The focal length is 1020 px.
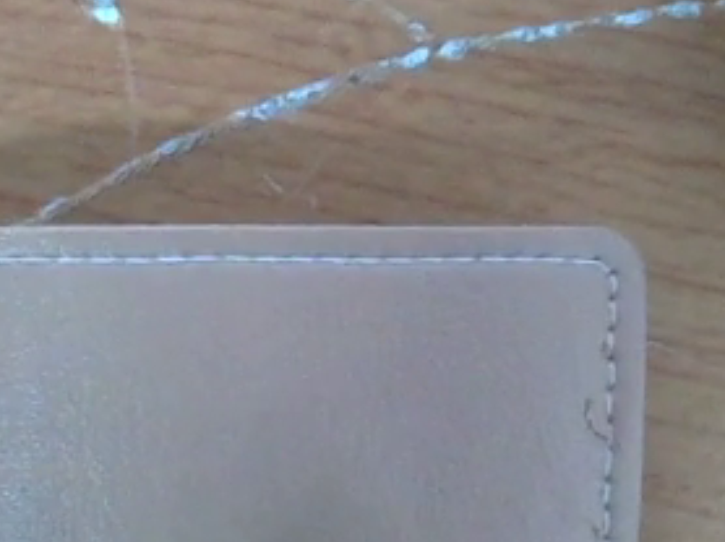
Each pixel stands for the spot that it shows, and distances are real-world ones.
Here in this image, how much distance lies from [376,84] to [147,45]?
0.025 m

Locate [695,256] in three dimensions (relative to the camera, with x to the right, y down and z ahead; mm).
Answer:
(38, -1, 117)

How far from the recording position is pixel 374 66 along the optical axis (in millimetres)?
115

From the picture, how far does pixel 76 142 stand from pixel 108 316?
0.026 metres

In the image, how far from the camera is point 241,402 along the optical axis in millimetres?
96

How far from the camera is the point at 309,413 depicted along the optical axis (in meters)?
0.097

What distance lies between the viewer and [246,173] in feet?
0.373

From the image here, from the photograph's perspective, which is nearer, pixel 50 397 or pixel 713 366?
pixel 50 397

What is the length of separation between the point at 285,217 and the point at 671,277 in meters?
0.044

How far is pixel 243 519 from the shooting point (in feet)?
0.315

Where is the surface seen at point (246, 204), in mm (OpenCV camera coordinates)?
(-13, -7, 114)

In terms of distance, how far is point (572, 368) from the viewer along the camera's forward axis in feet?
0.324

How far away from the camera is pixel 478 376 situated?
0.322 ft

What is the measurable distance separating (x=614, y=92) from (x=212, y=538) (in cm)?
6.5

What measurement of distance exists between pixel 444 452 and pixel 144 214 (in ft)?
0.140

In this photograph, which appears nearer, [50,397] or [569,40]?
[50,397]

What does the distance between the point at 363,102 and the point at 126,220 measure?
0.029 meters

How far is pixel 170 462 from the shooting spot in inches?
3.77

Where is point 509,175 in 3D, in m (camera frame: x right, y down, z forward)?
(0.016, -0.010, 0.116)

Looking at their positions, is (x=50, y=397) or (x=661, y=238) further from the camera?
(x=661, y=238)

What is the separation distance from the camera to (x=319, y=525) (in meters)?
0.096
